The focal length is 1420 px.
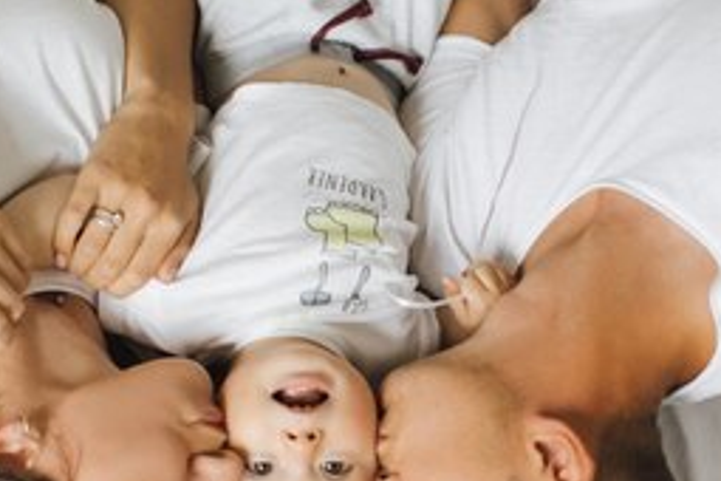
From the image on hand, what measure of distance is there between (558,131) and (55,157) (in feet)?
1.32

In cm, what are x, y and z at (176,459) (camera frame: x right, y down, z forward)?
(-13, 15, 98)

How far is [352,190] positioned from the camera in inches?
44.2

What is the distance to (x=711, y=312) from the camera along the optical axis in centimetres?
106

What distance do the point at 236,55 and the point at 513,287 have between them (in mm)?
341

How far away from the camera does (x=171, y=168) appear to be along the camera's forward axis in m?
1.10

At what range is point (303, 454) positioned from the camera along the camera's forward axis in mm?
1010

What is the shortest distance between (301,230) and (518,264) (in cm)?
19

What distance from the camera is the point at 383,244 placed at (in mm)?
1114

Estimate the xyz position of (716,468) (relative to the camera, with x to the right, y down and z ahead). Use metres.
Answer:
(0.30, 0.19, 1.17)

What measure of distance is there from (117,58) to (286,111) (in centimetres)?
14

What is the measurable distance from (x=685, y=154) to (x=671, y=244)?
0.23 feet

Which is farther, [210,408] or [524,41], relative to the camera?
[524,41]

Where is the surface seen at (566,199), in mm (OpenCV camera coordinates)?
(164, -32, 1131)

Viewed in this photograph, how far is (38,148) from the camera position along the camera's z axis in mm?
1111

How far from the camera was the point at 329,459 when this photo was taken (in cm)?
101

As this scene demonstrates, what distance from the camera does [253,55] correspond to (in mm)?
1261

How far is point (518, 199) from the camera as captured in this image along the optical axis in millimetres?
1158

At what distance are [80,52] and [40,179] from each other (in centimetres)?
11
